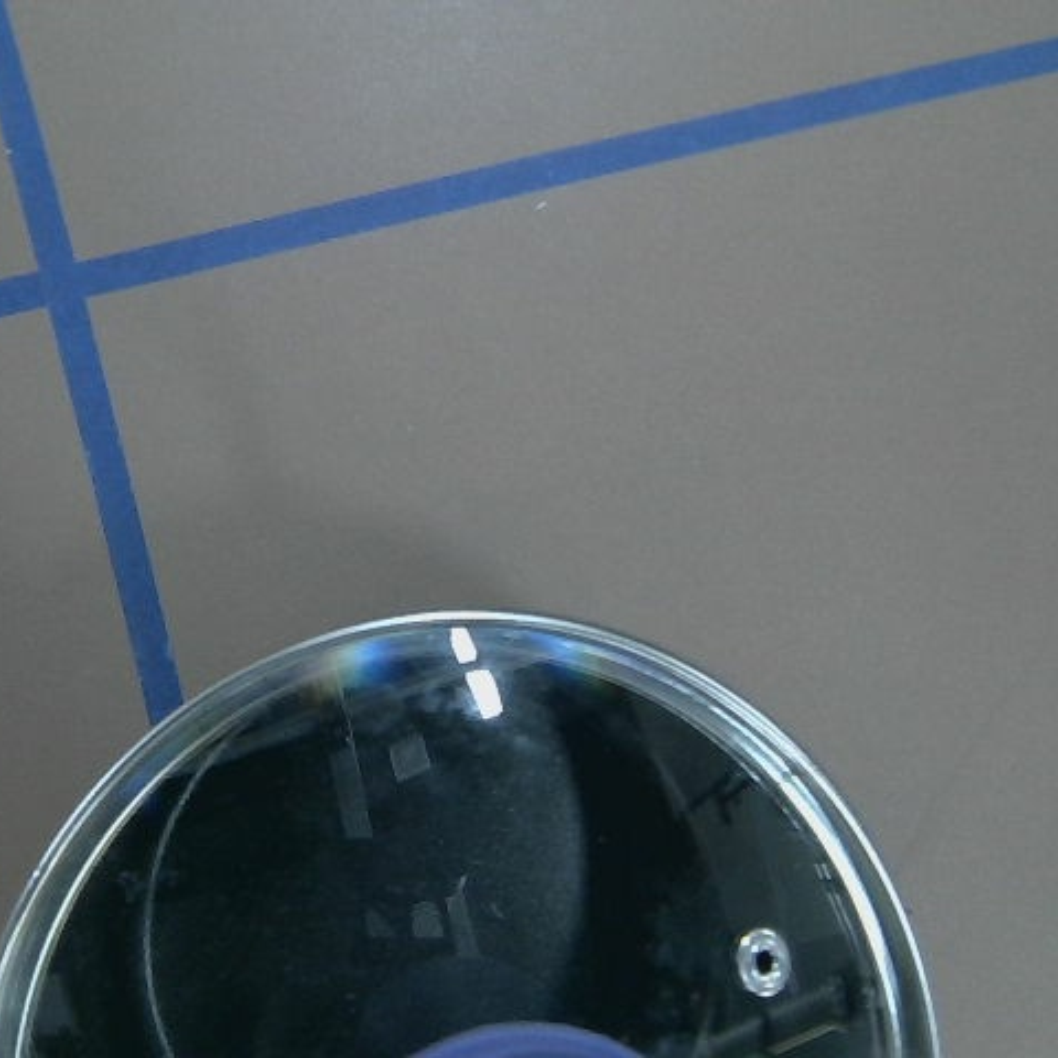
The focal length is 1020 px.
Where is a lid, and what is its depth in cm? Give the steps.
Position in the image: (441, 836)
Opposite edges: (60, 835), (860, 835)
Apparent span = 860 - 60 = 800 px
Physical span: about 16.8 cm
Distance = focal length * physical span / apparent span = 1020 * 16.8 / 800 = 21.4 cm
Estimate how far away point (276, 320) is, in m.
0.28
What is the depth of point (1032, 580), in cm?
28.6
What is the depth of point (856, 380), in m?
0.29
